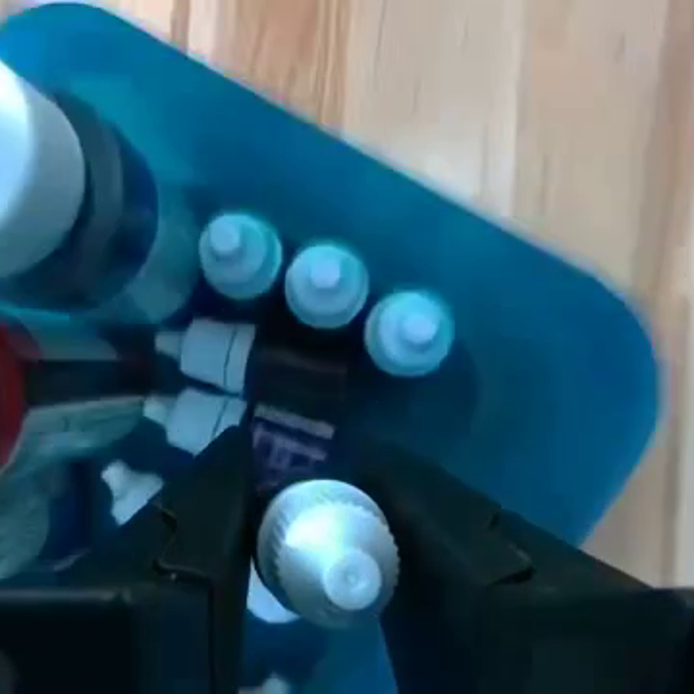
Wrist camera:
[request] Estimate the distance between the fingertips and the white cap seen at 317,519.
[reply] 36 mm.
